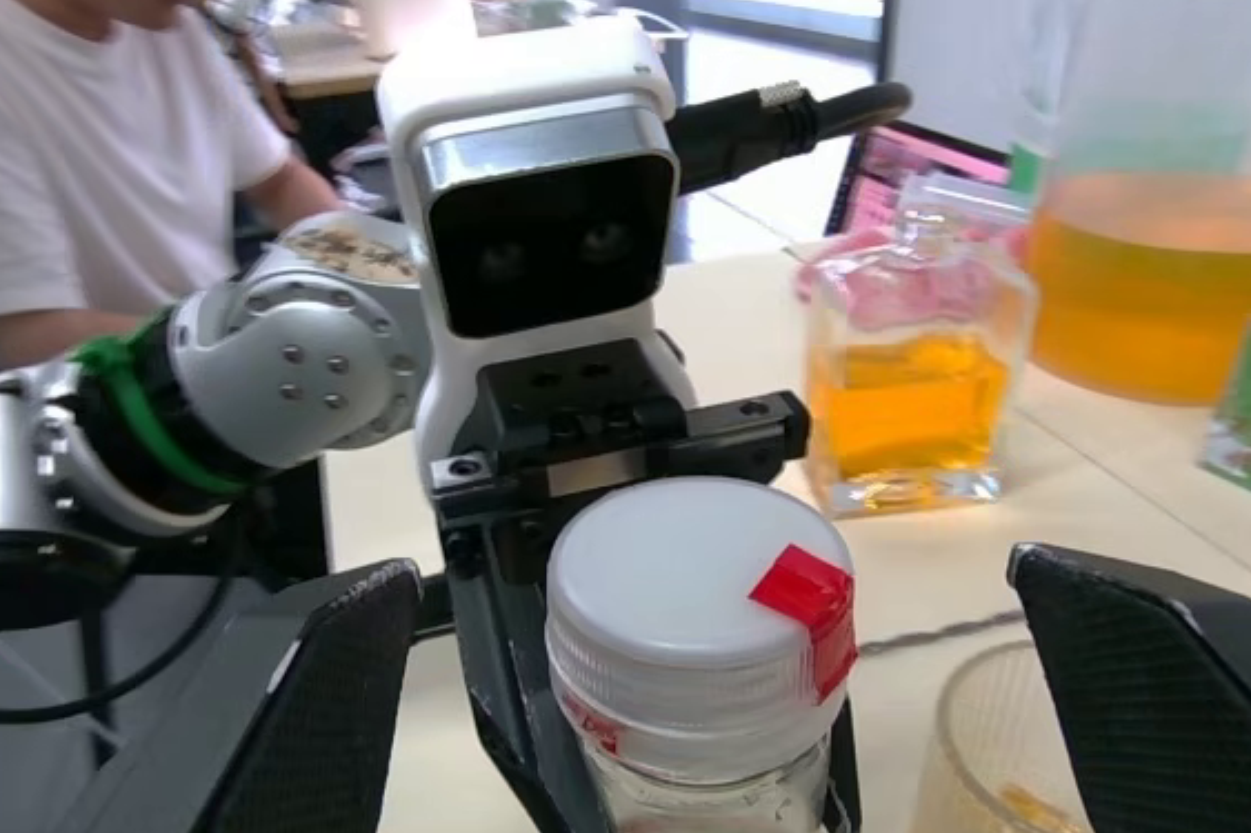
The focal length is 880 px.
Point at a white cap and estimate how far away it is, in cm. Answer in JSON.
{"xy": [694, 683], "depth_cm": 9.2}
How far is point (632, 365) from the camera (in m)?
0.167
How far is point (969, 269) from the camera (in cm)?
39.2
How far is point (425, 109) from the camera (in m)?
0.126
